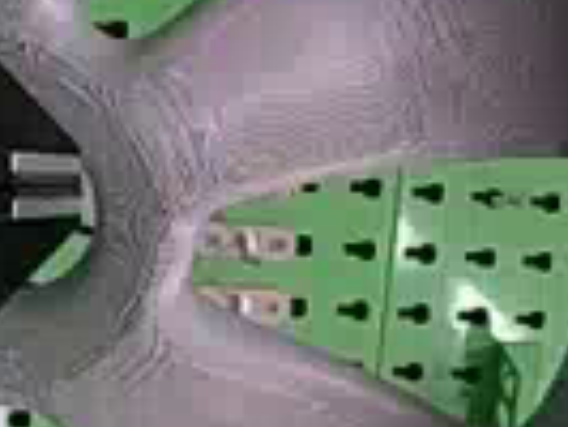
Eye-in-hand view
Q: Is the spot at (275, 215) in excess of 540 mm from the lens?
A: Yes
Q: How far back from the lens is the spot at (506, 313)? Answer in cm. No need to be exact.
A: About 75 cm
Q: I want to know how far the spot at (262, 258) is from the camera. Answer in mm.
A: About 733 mm
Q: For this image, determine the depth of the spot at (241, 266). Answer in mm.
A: About 733 mm
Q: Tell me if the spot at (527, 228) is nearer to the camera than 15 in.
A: No
